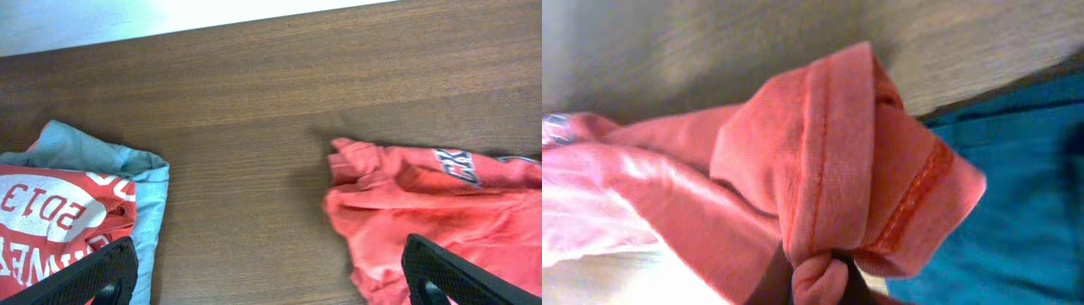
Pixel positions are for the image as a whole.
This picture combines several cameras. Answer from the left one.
What's the distance from my viewpoint to the grey-blue garment near 127,170 (m)?
The depth is 0.366 meters.
how far away is pixel 348,149 from the camera in this shot
(Unit: m)
It's roughly 0.363 meters from the lens.
At what distance from the camera does pixel 11,137 appear (m)?
The camera is 0.412 meters from pixel 11,137.
Can you tell if pixel 236,227 is more than 0.2 meters away from the camera? Return a boolean.
true
Could you estimate how far pixel 233,104 is from the camera (m)?
That's 0.398 meters.
At what distance from the camera does pixel 441,175 appear (m)?
Maybe 0.349 meters.
